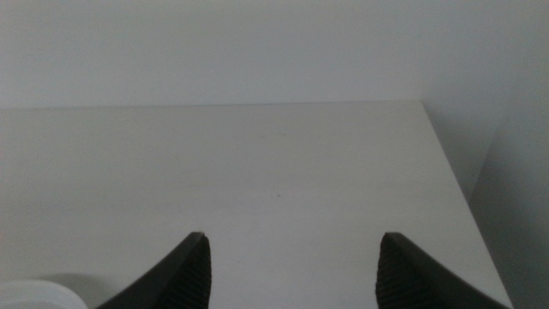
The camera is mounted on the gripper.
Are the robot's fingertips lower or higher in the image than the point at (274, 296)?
Higher
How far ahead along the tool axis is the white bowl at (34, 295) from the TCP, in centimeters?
21.7 cm
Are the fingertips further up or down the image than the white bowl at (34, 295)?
Up
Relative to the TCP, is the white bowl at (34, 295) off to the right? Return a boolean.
False
